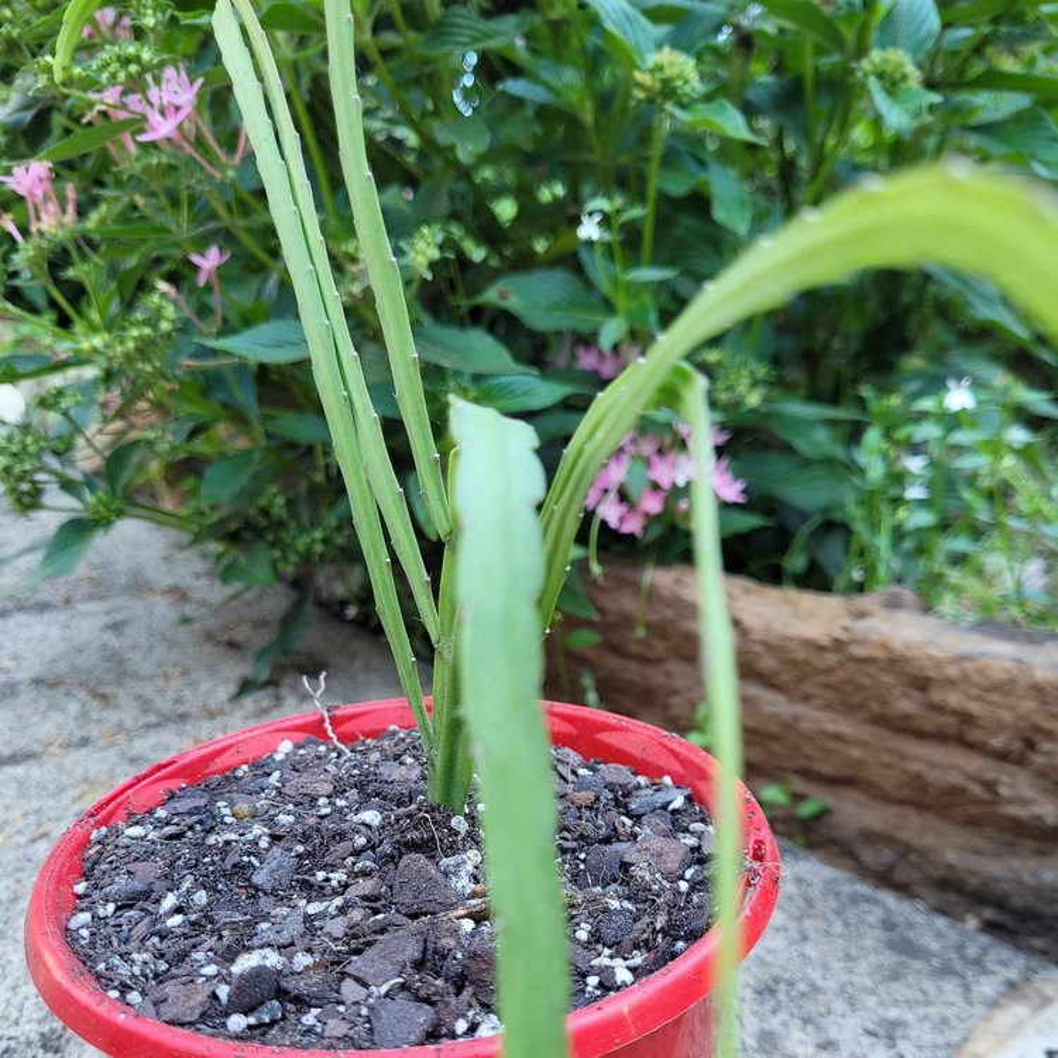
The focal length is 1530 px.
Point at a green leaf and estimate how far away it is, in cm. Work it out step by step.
Location: (548, 301)
Edge pixels: (487, 289), (608, 313)
Size in pixels = √((608 − 487)² + (313 − 289)²) = 123 px
Actual size ≈ 5.0 cm
Depth = focal length × actual size / size in pixels = 1530 × 5.0 / 123 = 62.2 cm
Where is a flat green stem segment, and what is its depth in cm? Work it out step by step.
Location: (447, 693)
Edge pixels: (450, 809), (453, 450)
Size in pixels = √((453 − 450)² + (809 − 450)²) = 359 px
Actual size ≈ 9.8 cm
Depth = focal length × actual size / size in pixels = 1530 × 9.8 / 359 = 41.8 cm
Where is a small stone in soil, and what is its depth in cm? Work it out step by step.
Location: (387, 958)
Edge pixels: (351, 975), (422, 938)
Size in pixels = √((422 − 351)² + (975 − 938)²) = 80 px
Actual size ≈ 2.0 cm
Depth = focal length × actual size / size in pixels = 1530 × 2.0 / 80 = 38.2 cm
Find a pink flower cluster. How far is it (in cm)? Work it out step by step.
Location: (659, 480)
Edge pixels: (584, 501), (725, 459)
Size in pixels = √((725 − 584)² + (501 − 459)²) = 147 px
Actual size ≈ 6.2 cm
Depth = focal length × actual size / size in pixels = 1530 × 6.2 / 147 = 64.5 cm
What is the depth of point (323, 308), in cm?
41.3
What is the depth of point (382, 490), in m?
0.408
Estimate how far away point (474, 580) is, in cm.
31.7
